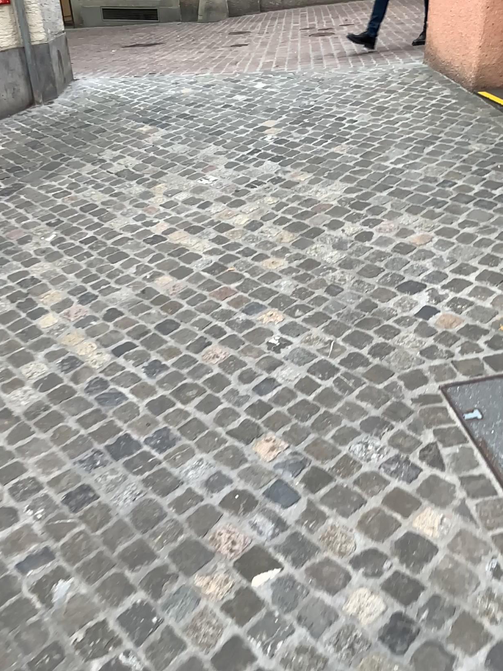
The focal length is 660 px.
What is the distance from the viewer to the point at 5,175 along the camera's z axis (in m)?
4.47

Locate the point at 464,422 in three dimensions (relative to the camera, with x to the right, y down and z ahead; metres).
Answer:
(0.64, 0.26, 1.99)

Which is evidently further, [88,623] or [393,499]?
[393,499]

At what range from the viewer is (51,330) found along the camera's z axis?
276 centimetres

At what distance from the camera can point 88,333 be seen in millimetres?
2697

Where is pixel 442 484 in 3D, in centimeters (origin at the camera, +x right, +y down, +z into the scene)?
(53, 41, 181)

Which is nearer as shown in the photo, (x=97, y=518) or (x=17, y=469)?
(x=97, y=518)

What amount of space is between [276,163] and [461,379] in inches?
86.7

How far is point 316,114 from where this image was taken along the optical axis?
4619 millimetres

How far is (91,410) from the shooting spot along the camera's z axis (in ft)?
7.47

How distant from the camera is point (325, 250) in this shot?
118 inches

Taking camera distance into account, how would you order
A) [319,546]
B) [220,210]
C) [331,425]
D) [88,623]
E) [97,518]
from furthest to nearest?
1. [220,210]
2. [331,425]
3. [97,518]
4. [319,546]
5. [88,623]

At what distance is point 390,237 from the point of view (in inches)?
119

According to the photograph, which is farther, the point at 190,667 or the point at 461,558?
the point at 461,558

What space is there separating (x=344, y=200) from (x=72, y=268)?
140cm

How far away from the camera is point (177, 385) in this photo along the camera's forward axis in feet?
7.64

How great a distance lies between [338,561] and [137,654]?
20.7 inches

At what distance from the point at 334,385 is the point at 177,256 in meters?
1.25

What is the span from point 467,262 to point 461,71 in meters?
2.70

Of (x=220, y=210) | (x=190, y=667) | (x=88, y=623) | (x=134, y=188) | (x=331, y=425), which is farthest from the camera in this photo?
(x=134, y=188)

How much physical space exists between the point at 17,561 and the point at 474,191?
8.72 ft

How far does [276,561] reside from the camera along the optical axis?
65.6 inches

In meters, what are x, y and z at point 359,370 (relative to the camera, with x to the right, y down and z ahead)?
(0.37, 0.12, 2.26)
